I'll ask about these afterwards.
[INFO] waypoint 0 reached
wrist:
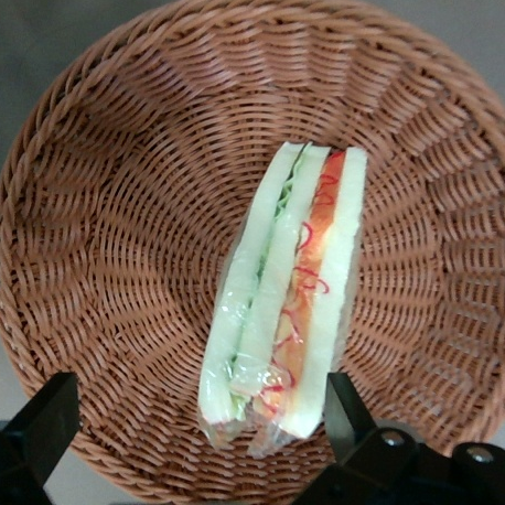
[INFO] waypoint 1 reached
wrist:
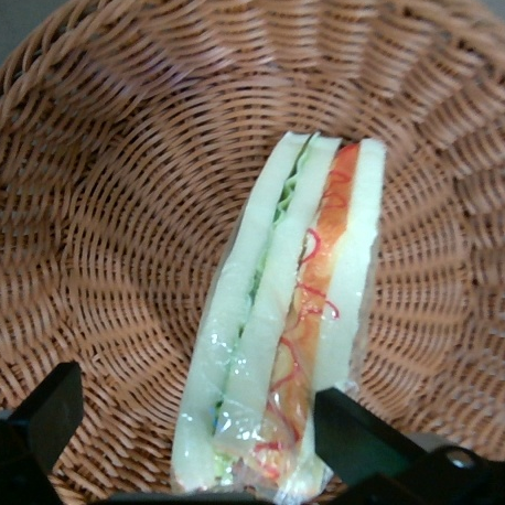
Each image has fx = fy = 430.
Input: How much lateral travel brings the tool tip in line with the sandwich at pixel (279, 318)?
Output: right 0.023 m
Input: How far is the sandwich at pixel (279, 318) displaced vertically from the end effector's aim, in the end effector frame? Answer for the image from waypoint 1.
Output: up 0.032 m
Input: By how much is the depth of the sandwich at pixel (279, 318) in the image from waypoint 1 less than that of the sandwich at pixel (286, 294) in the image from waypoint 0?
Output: 0.037 m
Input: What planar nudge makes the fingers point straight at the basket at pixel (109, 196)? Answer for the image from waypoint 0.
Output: left 0.070 m, up 0.065 m
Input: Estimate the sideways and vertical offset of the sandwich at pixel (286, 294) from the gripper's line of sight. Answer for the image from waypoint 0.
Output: right 0.029 m, up 0.029 m
